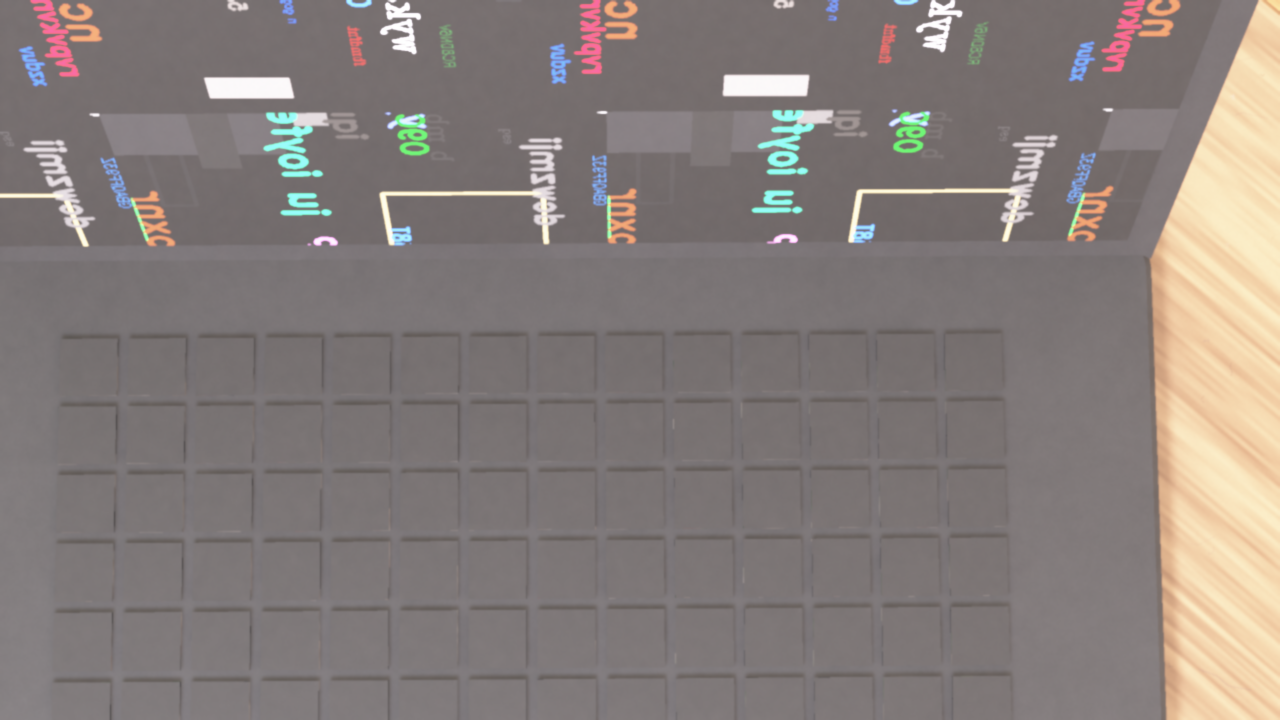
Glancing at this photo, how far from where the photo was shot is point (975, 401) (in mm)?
626

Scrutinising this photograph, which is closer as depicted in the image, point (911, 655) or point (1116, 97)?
point (1116, 97)

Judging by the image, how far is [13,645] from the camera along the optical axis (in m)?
0.617

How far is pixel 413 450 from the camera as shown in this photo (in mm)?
623

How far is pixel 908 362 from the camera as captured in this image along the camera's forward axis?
62.7cm

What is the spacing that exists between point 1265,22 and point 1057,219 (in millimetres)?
99

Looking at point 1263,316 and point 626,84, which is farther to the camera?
point 1263,316

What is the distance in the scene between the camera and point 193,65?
54.4 centimetres

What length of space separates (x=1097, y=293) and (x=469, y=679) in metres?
0.206

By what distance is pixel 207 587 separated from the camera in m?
0.618

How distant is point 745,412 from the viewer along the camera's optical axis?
625 millimetres

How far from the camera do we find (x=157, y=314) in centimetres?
62.8

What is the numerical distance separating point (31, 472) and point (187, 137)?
11.4 centimetres

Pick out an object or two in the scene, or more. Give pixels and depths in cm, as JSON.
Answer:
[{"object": "laptop", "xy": [588, 356], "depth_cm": 62.7}]

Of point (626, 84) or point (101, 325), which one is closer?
point (626, 84)

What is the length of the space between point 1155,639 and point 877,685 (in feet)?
0.256

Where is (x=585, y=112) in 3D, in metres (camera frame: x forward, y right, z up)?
(0.564, -0.014, 0.062)

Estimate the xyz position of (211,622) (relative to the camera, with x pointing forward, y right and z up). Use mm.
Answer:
(617, -118, -72)
